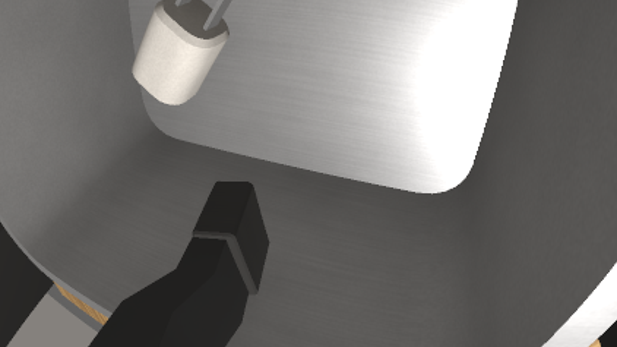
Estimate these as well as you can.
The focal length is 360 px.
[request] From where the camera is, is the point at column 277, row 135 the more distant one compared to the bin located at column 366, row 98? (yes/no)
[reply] Yes.
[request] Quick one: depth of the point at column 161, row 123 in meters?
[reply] Maybe 0.150 meters.
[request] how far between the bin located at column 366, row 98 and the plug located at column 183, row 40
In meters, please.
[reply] approx 0.059 meters
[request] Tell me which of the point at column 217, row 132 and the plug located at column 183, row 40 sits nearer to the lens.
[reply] The plug located at column 183, row 40 is closer.
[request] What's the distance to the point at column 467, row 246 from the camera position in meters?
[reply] About 0.092 meters from the camera.
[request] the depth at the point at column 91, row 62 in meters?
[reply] Looks like 0.112 meters.
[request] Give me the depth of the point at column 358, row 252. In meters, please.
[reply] Around 0.106 meters.
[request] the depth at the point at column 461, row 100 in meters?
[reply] Close to 0.101 meters.
